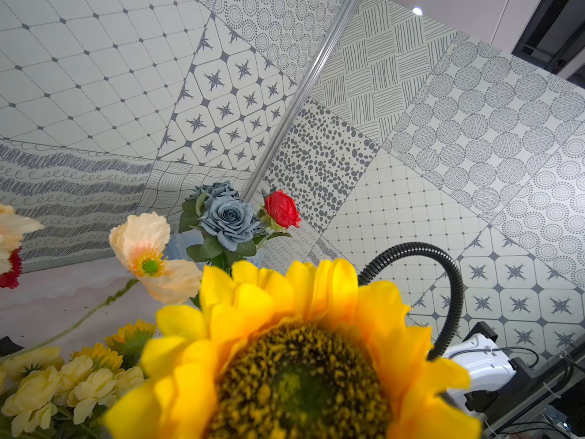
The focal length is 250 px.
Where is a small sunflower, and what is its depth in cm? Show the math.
Pixel: (105, 357)
Edge pixels: (81, 349), (119, 367)
Size in the image = √((119 - 81)² + (367 - 349)²) = 42 px
True size ≈ 6.4 cm
Distance from the camera = focal length · true size / size in the image = 250 · 6.4 / 42 = 38.1 cm
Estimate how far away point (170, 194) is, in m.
0.709
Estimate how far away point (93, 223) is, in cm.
58.7
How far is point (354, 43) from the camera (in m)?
0.782
